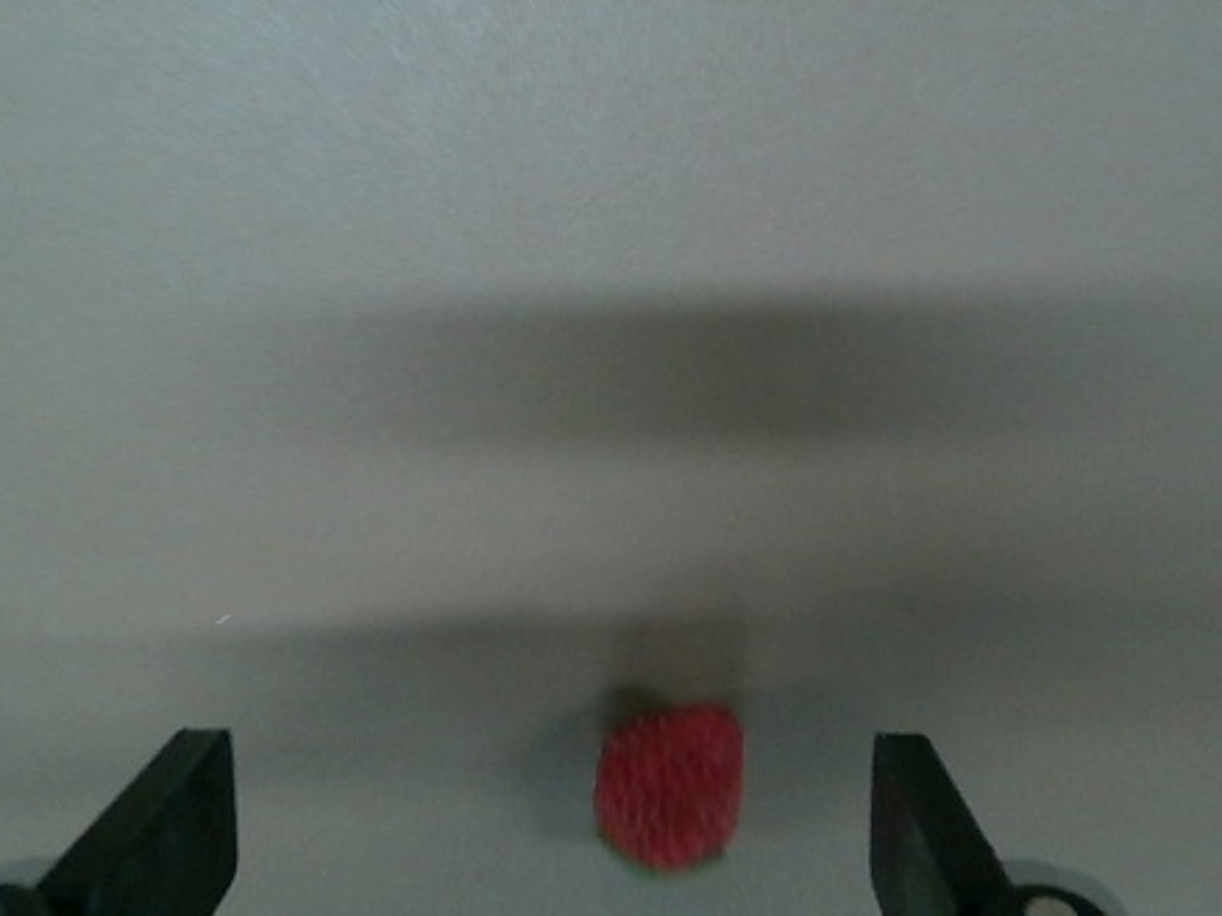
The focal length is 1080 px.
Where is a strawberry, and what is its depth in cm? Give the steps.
Pixel: (675, 767)
Edge pixels: (668, 711), (668, 870)
Apparent size = 870 - 711 = 159 px
Physical size ≈ 3.0 cm
Depth = focal length * physical size / apparent size = 1080 * 3.0 / 159 = 20.4 cm
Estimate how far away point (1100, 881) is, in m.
0.24
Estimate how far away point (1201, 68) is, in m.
0.21
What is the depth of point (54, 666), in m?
0.23
